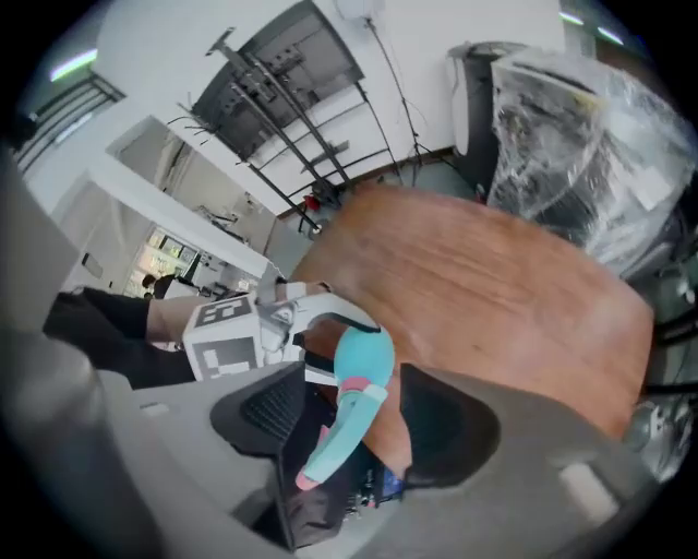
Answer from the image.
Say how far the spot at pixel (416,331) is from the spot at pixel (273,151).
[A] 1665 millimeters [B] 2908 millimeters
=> A
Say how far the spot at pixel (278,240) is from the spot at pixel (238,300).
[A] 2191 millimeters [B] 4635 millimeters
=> A
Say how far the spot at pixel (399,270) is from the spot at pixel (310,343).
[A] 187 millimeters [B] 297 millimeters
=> B
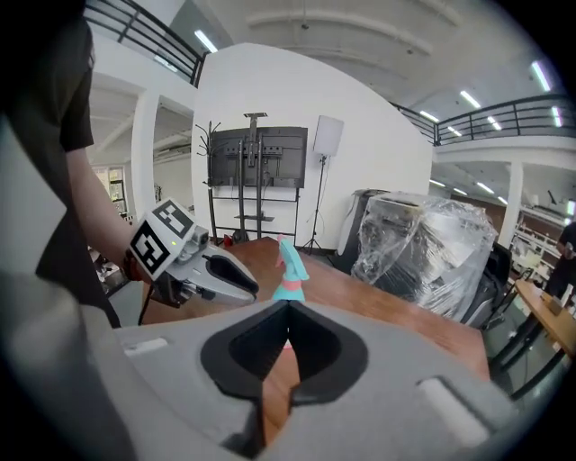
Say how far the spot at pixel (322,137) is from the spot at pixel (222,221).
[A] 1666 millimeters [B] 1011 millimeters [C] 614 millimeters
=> A
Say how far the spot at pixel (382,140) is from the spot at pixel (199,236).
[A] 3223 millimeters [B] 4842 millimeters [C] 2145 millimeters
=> C
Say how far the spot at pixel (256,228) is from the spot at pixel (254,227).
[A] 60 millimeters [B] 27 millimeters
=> B
